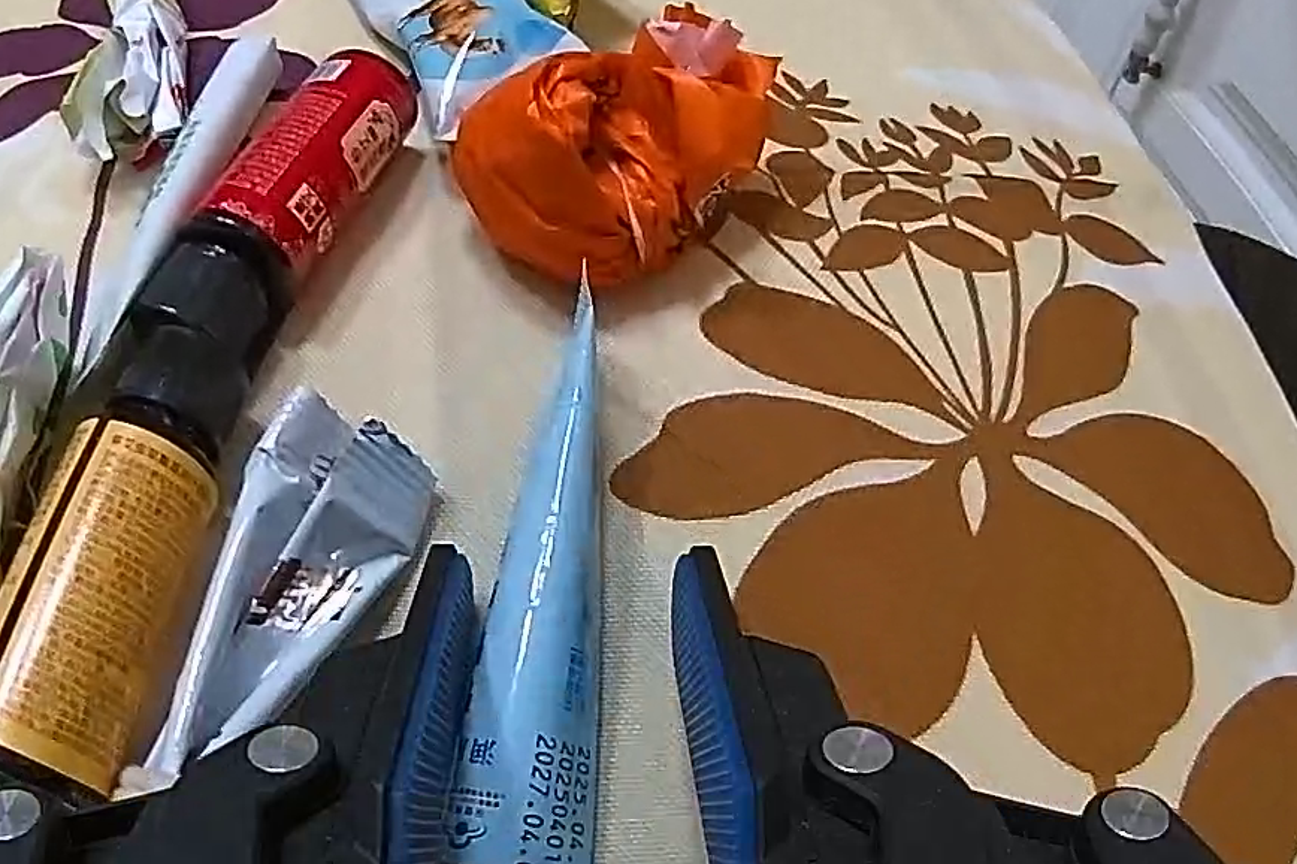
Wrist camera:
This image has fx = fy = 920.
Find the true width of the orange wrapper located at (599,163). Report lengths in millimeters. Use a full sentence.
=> The orange wrapper located at (599,163) is approximately 47 mm in width.
